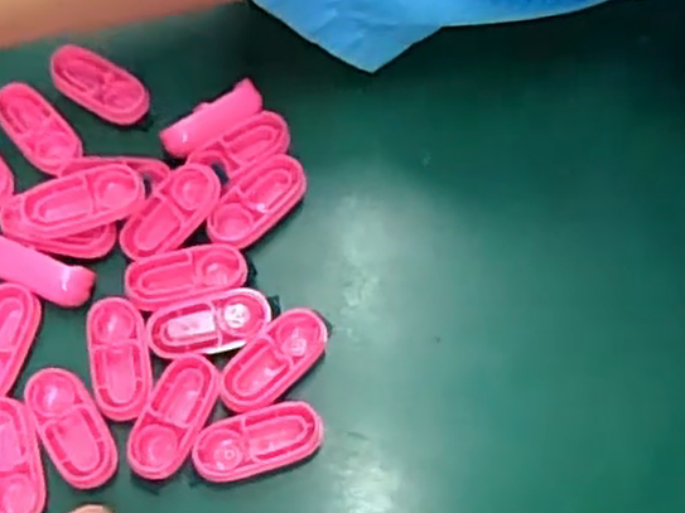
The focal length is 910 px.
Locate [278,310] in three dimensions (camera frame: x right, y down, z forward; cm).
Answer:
(-1.8, 1.5, 25.9)

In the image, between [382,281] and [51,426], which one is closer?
[51,426]

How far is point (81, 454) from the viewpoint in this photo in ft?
0.777

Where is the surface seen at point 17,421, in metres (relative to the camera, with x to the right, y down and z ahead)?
(-0.086, 0.044, 0.240)

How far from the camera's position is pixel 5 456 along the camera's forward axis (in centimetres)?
23.6

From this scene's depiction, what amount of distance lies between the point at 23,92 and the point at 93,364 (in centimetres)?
9.5

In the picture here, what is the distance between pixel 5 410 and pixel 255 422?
2.63 inches

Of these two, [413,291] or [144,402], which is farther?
[413,291]

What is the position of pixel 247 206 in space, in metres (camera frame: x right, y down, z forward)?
(-0.028, -0.015, 0.272)

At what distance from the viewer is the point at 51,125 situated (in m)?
0.279

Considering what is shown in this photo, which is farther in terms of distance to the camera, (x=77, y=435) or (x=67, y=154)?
(x=67, y=154)

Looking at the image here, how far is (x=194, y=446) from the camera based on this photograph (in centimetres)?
23.9

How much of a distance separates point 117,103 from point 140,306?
0.229 ft

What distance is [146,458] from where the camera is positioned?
0.780ft

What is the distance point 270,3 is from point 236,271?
7.6cm

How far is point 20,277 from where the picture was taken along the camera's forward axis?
0.256 m

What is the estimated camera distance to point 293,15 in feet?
0.846

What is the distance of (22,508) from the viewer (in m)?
0.230

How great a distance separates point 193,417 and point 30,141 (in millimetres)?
102

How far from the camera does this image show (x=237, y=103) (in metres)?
0.279

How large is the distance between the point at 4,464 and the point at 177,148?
10.4cm
